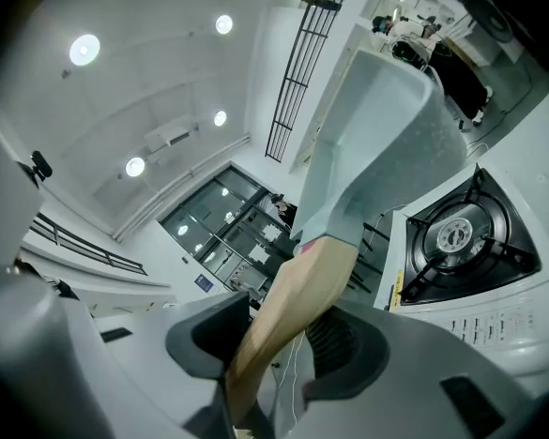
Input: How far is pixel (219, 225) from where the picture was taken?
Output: about 16.1 feet
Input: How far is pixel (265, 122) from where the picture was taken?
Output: about 16.8 feet
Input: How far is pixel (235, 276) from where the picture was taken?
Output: about 13.3 feet
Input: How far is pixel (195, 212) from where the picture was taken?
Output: about 16.2 feet
